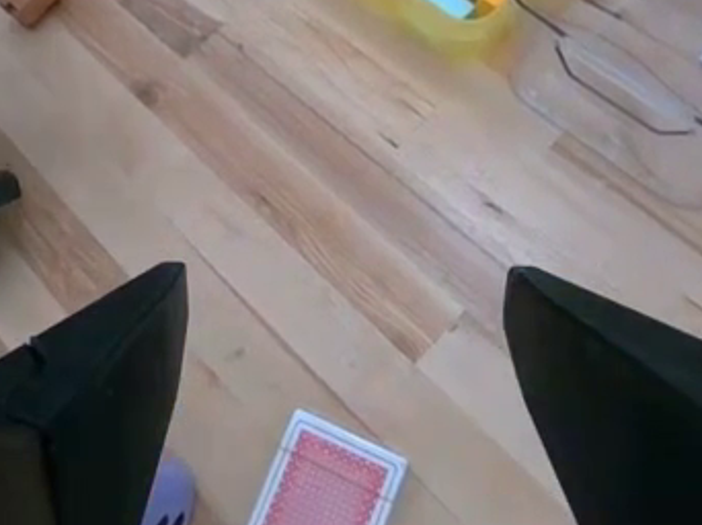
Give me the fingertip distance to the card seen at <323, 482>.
approx. 29.5 centimetres
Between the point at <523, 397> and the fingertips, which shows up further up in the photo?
the fingertips
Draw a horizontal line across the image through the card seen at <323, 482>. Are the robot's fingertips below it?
no
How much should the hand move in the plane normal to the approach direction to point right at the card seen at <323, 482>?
0.9 centimetres right, 22.9 centimetres down
